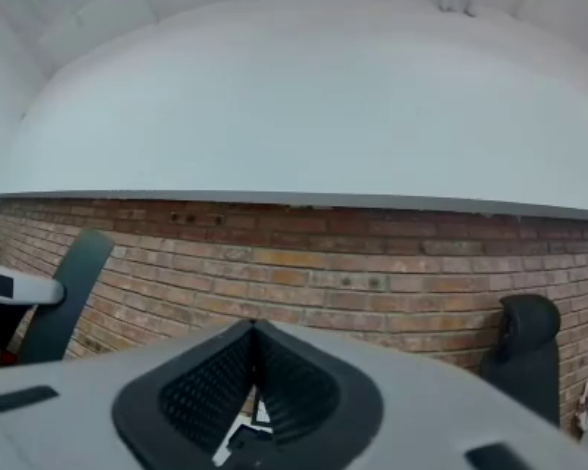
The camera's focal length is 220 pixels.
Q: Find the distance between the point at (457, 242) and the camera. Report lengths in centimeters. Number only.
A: 68.3
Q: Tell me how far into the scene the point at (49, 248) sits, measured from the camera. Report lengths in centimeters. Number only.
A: 79.0
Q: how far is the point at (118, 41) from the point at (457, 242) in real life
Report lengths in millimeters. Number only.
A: 2760
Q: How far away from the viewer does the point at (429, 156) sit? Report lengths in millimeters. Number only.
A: 623
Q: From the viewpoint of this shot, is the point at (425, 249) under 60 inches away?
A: yes
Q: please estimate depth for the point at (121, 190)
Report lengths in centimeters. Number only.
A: 69.3
